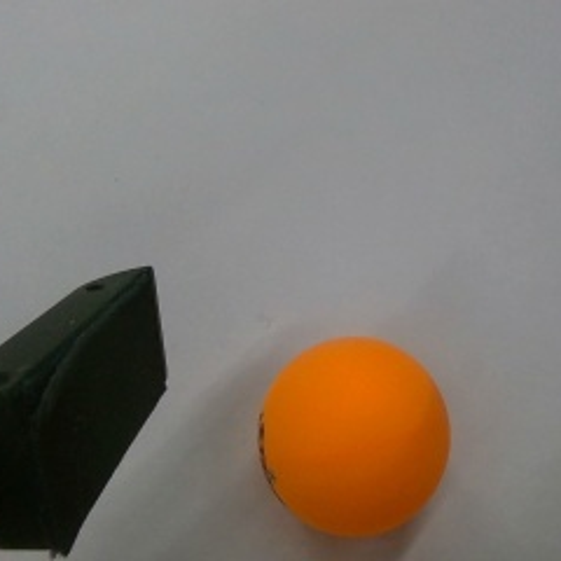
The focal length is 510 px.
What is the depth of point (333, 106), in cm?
19.5
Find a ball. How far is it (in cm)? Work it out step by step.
Position in the image: (356, 435)
Endpoints: (260, 437), (449, 437)
Span in pixels = 449 - 260 = 189 px
Physical span ≈ 3.8 cm
Distance = focal length * physical span / span in pixels = 510 * 3.8 / 189 = 10.3 cm
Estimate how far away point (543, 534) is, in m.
0.122
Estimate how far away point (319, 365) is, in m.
0.102
